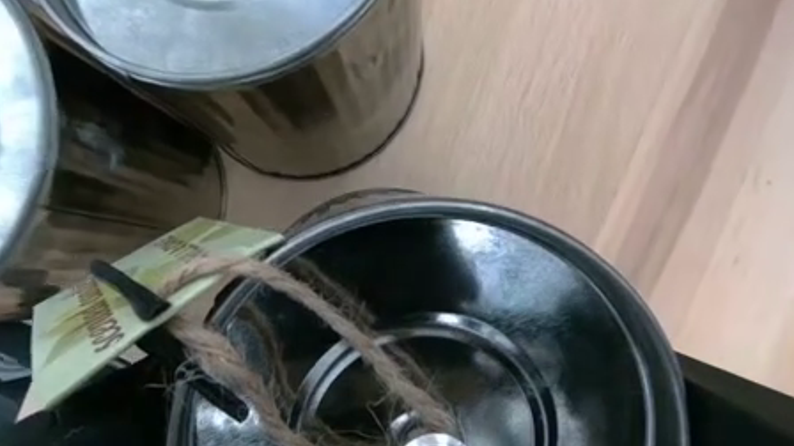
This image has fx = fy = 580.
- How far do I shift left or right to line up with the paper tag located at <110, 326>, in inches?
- 1.8 inches to the left
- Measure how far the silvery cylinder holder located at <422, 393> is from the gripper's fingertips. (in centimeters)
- 2.7 centimeters
